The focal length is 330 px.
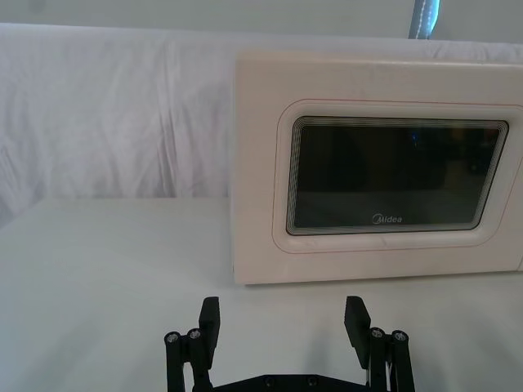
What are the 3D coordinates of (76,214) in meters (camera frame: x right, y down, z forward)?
(-0.312, 0.029, 0.539)

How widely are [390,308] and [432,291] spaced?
0.07m

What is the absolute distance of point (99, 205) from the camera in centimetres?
57.4

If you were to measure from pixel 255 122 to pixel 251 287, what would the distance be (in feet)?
0.63

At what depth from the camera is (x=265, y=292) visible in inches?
14.42

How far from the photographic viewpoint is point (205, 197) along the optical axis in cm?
69.1

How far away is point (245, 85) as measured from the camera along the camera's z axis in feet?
0.87

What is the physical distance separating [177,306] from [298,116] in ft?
0.76

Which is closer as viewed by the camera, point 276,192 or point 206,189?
point 276,192

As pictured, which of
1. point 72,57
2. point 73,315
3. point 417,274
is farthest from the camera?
point 72,57

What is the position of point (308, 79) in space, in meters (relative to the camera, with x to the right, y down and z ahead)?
(0.038, -0.100, 0.274)

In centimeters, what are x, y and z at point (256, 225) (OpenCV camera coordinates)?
(-0.7, 2.8, 32.1)

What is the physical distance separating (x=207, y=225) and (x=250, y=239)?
20.7 cm

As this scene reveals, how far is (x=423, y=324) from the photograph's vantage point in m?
0.32

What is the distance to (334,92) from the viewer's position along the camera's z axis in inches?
11.10

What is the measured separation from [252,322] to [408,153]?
231 millimetres

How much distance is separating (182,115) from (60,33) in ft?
0.81

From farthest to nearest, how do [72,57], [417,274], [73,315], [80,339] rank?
1. [72,57]
2. [417,274]
3. [73,315]
4. [80,339]

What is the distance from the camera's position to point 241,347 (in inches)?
11.58

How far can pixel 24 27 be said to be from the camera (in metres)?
0.56

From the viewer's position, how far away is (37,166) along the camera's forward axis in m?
0.64

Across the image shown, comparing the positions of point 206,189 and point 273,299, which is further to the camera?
point 206,189

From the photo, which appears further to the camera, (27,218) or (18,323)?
(27,218)
